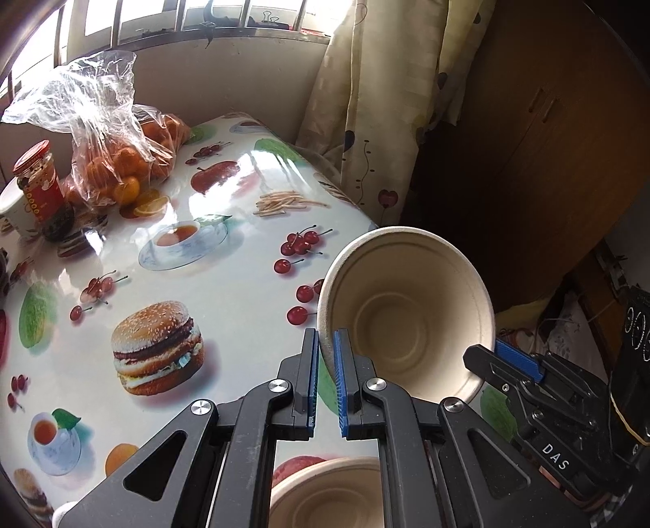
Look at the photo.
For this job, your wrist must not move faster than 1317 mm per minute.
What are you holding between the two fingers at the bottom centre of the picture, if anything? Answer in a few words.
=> Nothing
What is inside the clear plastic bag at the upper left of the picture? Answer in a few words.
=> Small orange fruits
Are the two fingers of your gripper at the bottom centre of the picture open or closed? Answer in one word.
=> Open
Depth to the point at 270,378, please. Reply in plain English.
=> It's roughly 19.4cm from the lens.
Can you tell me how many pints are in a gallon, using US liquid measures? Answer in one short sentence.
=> There are 8 pints in a US gallon.
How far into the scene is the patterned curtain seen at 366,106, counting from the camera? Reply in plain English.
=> That's 37.5cm.
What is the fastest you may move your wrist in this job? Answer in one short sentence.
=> The wrist may move at up to 1317 mm per minute.
